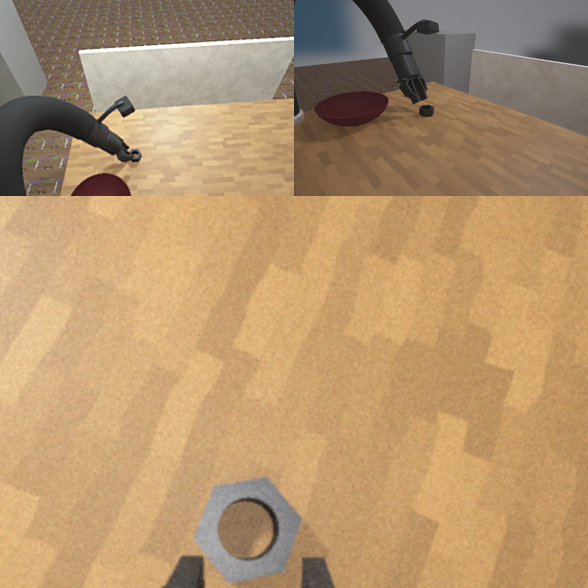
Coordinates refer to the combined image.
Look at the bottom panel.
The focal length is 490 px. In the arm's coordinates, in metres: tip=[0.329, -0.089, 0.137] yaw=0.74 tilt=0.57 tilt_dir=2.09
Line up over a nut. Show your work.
Nut: pixel (283, 529)
Where the gripper would land: (245, 575)
Error right in the image ≈ 0.013 m
Error up in the image ≈ 0.019 m
Image right, in the arm's axes = (cos(yaw), sin(yaw)) = (cos(0.74), sin(0.74)) = (0.738, 0.674)
Image up, in the arm's axes = (-sin(yaw), cos(yaw)) = (-0.674, 0.738)
Move = error right · image right + error up · image up = 0.013 · (0.738, 0.674) + 0.019 · (-0.674, 0.738) = (-0.003, 0.023) m
New position = tip + move = (0.329, -0.089) + (-0.003, 0.023) = (0.326, -0.066) m
Distance to move = √((-0.003)² + 0.023²) = 0.023 m
Already lined up (within 0.02 m)? 0.023 ≥ 0.02, so no
